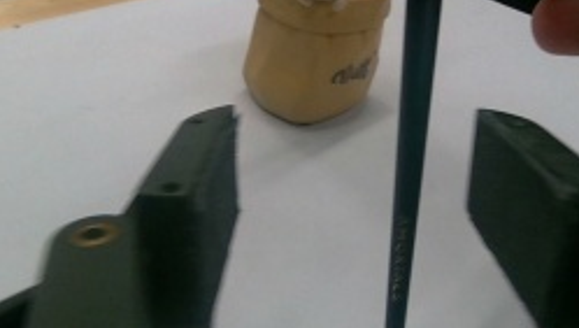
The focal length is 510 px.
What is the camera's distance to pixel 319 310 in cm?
20.4

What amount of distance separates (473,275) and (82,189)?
0.184 metres

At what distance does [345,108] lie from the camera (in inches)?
11.89

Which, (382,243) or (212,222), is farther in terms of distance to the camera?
(382,243)

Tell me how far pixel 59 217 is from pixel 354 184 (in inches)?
5.58

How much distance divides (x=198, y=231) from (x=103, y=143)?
0.211m

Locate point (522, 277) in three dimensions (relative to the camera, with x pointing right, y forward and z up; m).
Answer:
(0.039, 0.084, -0.019)

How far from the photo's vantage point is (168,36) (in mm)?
366

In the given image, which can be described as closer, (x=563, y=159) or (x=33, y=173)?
(x=563, y=159)

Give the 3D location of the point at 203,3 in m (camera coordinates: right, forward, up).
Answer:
(-0.072, 0.419, 0.135)

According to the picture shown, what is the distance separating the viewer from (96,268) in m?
0.065

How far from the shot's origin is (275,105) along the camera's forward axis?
0.958 ft

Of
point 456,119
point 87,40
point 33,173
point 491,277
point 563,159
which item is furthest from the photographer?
point 87,40

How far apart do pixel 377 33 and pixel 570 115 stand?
159mm

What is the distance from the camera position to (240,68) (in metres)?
0.341

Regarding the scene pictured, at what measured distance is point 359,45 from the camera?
10.96 inches

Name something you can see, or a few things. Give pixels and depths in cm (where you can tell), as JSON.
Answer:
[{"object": "pot", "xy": [317, 52], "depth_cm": 26.9}, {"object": "dark handle", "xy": [410, 168]}]

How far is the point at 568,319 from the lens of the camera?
0.077 m
